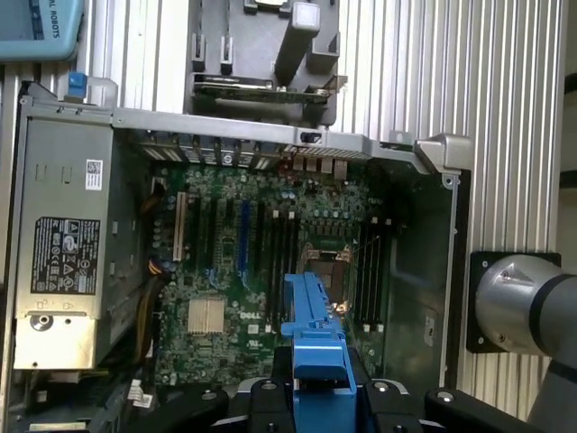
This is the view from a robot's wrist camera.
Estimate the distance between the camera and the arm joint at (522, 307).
18.8 in
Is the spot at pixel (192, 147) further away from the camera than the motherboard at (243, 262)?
nope
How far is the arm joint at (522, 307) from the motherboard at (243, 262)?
15.1 in
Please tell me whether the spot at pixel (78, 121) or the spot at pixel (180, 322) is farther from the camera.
the spot at pixel (180, 322)
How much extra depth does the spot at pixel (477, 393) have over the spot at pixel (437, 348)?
7.4 in
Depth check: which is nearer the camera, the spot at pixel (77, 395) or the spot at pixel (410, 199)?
the spot at pixel (77, 395)
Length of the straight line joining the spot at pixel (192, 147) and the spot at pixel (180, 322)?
9.1 in
